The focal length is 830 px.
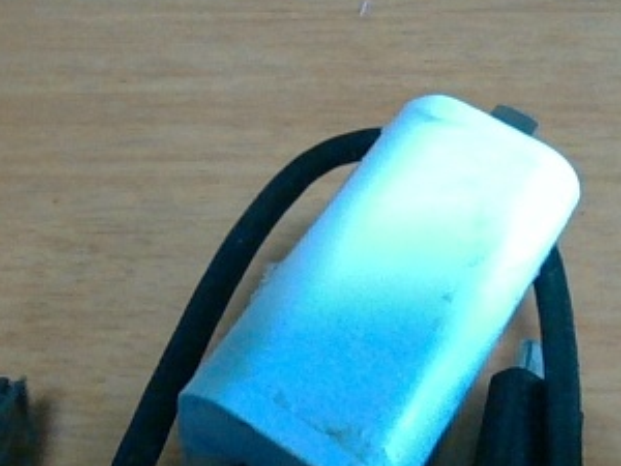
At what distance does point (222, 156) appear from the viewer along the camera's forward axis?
0.143 m

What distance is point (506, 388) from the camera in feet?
0.328

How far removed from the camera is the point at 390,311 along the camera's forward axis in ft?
0.263

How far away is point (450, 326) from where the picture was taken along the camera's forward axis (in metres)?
0.080

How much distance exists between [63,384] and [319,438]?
53mm

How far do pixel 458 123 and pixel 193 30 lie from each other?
0.086m

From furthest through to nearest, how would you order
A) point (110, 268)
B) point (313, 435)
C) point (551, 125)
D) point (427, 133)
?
1. point (551, 125)
2. point (110, 268)
3. point (427, 133)
4. point (313, 435)

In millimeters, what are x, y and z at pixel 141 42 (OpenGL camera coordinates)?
(-34, 38, -165)

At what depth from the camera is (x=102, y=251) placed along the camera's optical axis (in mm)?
128

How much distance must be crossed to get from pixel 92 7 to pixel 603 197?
0.109 metres

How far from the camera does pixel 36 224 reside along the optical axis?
5.19 inches

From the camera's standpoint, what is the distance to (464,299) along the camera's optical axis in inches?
3.24

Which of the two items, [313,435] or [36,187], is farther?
[36,187]

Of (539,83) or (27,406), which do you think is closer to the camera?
(27,406)

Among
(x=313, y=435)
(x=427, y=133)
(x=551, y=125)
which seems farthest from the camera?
(x=551, y=125)

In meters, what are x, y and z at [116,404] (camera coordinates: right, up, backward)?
(-0.026, -0.023, -0.110)

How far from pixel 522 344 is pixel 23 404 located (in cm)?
6.3

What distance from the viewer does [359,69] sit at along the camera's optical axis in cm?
15.9

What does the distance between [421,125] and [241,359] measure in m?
0.037

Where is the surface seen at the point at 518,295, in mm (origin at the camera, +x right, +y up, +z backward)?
(22, -7, -88)

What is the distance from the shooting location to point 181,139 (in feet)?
0.477

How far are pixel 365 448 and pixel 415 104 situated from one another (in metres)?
0.046

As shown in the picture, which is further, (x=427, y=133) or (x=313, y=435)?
(x=427, y=133)
